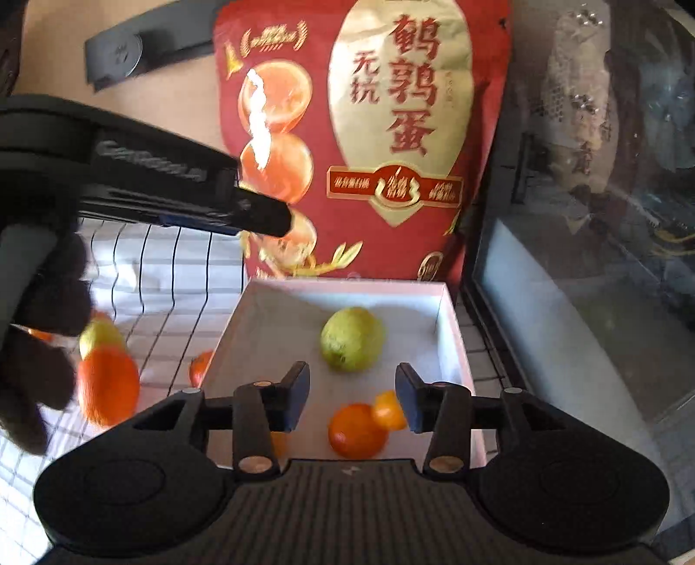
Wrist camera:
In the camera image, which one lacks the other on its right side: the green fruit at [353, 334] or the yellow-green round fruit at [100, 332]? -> the green fruit
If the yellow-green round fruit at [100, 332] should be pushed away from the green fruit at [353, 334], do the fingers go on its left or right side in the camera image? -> right
